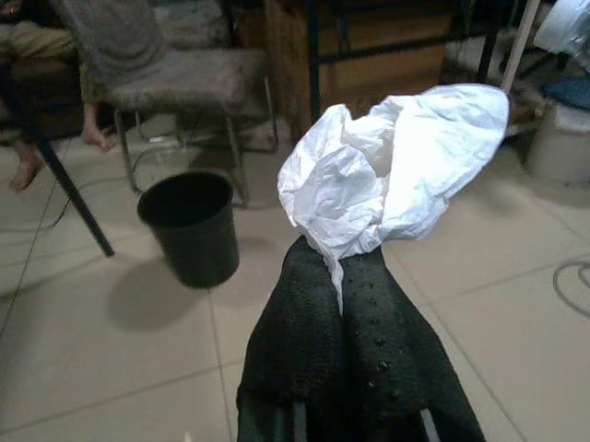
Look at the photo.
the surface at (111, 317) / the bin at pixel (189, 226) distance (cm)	37.0
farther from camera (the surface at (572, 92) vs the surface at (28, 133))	surface at (572, 92)
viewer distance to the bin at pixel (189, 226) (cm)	87.6
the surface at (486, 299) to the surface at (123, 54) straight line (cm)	127.8
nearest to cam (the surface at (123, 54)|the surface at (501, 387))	surface at (501, 387)
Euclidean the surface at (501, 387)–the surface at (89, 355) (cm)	96.8
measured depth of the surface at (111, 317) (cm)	100.1
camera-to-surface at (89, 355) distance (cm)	92.4
